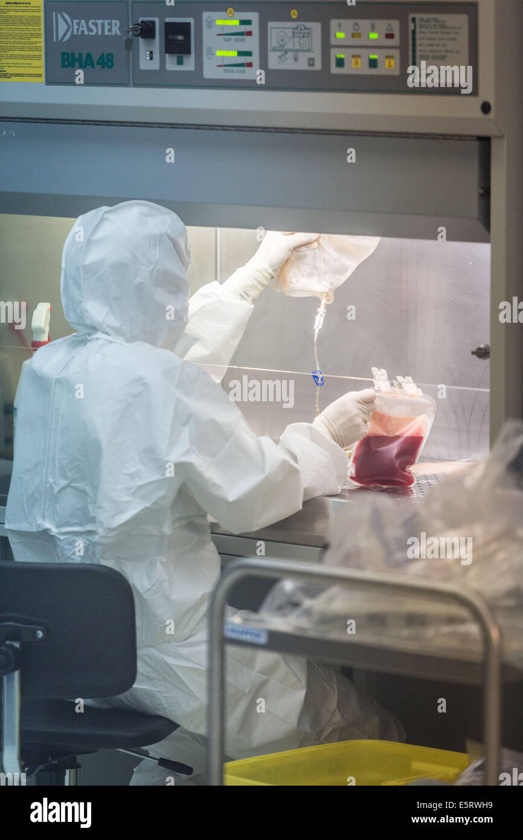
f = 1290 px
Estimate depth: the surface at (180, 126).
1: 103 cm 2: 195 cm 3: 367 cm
2
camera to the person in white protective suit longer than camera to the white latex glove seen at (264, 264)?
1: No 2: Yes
1
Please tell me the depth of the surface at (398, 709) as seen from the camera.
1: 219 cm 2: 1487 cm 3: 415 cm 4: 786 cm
1
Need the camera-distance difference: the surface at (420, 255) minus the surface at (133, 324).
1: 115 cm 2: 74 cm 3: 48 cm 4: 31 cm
4
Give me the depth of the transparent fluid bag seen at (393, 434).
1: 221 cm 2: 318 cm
1
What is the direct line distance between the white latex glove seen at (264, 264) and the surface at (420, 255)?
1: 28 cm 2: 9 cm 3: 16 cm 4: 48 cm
1
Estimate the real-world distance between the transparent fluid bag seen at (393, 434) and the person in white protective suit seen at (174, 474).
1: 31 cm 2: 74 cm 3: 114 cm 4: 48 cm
4
